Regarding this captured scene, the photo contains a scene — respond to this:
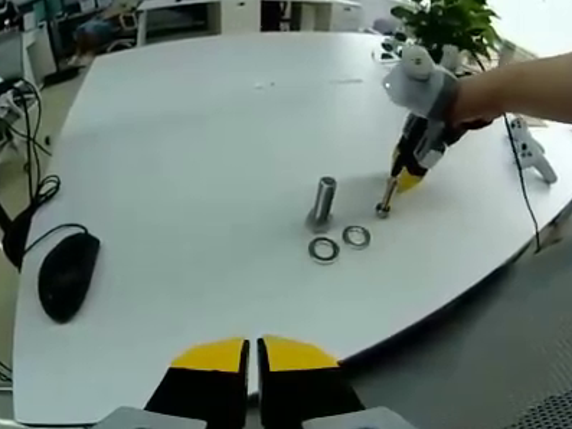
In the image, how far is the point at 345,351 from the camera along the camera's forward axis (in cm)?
26.4

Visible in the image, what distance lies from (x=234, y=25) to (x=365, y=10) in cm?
187.2

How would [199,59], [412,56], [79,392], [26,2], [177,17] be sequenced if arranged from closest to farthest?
[79,392] → [412,56] → [199,59] → [26,2] → [177,17]

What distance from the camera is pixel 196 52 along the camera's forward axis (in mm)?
861

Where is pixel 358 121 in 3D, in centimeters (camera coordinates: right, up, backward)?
(14.5, 18.0, -57.0)

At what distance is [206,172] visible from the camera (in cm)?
42.7

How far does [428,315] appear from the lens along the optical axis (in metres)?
0.29

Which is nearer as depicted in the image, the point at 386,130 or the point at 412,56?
the point at 412,56

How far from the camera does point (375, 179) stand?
445mm

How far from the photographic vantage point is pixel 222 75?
2.320ft

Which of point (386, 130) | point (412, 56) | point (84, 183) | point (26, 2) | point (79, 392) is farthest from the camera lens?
point (26, 2)

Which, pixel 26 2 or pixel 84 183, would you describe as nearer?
pixel 84 183

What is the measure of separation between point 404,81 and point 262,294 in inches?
10.81

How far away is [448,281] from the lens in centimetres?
32.5

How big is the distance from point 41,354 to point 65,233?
16.9 cm

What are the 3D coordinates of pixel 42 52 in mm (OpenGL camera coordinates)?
(-2852, 1952, -2377)

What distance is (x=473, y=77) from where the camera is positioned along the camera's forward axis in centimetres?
29.0

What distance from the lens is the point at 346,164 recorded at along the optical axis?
1.527 feet

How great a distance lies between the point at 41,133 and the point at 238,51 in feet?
7.00

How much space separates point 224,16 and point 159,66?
86.74 inches

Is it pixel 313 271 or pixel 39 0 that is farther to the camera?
pixel 39 0

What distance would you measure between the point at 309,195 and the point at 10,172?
227.6 cm

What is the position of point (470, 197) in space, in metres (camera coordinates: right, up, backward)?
(0.307, 0.024, -0.439)
